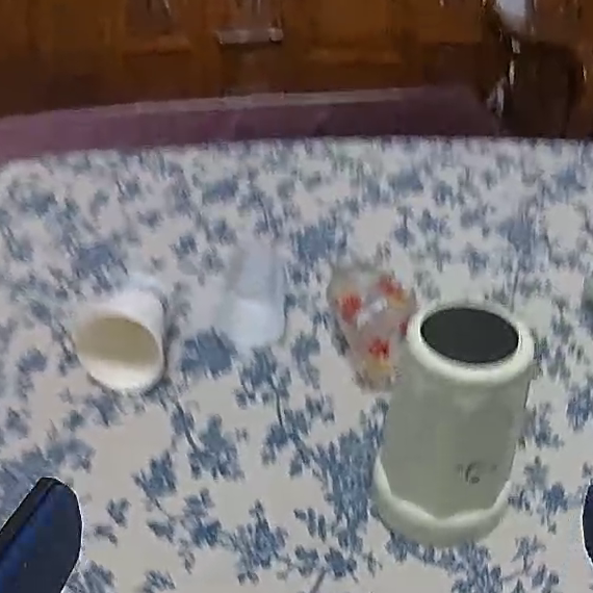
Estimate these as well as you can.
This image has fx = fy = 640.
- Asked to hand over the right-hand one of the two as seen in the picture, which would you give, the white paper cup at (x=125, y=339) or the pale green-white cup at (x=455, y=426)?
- the pale green-white cup
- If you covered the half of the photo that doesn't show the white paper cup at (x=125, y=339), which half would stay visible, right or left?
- left
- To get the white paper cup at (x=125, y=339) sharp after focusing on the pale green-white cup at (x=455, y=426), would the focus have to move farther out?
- yes
